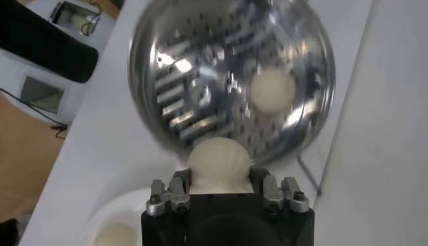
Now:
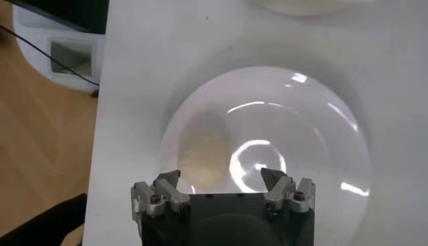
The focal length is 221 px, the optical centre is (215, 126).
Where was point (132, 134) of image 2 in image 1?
[65, 213]
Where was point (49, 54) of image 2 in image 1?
[21, 88]
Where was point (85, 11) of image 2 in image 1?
[67, 64]
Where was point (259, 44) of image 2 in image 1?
[174, 168]
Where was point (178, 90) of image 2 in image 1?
[110, 188]
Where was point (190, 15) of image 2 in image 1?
[132, 137]
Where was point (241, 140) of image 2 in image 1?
hidden
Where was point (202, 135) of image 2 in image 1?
[118, 225]
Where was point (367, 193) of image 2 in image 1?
out of view
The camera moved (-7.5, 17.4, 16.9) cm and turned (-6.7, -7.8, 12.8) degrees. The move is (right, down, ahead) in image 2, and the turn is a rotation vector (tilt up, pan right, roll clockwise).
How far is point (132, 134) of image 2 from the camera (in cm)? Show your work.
Same point in image 1: (65, 213)
Lens distortion: small
With the camera's turn undone = (65, 213) rotated by (6.7, 7.8, -12.8) degrees = (128, 204)
Parallax in y = 204 - 134 = 70 px
Pixels from centre = 204 - 126 = 78 px
Depth = (focal length * move down - pixels from centre * move ahead) / parallax = (221 * 17.4 - 78 * 16.9) / 70 = (3845.4 - 1318.2) / 70 = 2527.2 / 70 = 36.1 cm
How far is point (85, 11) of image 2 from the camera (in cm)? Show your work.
Same point in image 1: (67, 64)
Lens distortion: small
With the camera's turn undone = (67, 64) rotated by (6.7, 7.8, -12.8) degrees = (91, 72)
Parallax in y = 72 - 11 = 61 px
Pixels from centre = 72 - 126 = -54 px
Depth = (focal length * move down - pixels from centre * move ahead) / parallax = (221 * 17.4 - (-54) * 16.9) / 61 = (3845.4 - (-912.6)) / 61 = 4758 / 61 = 78.0 cm
